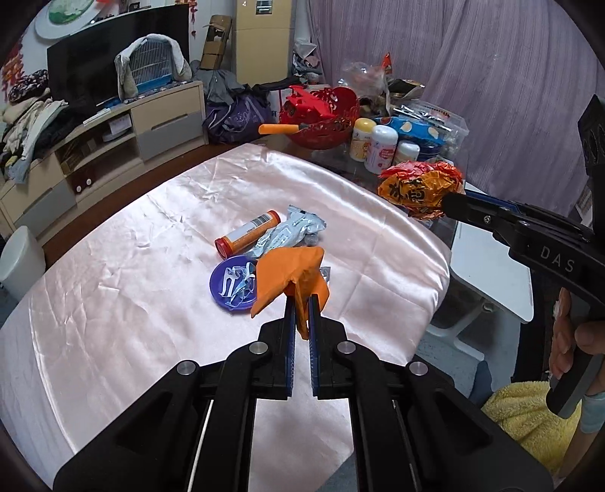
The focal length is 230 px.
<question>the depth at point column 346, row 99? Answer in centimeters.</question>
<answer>Maybe 51.9 centimeters.</answer>
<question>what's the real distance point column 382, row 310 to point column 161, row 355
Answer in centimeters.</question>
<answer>Estimated: 26.4 centimeters.</answer>
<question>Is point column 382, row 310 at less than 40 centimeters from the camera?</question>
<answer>yes</answer>
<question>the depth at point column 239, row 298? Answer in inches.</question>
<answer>It's about 9.9 inches away.</answer>
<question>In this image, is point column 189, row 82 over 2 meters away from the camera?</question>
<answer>no</answer>
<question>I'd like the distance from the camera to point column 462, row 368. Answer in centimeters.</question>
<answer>53.1 centimeters or so.</answer>
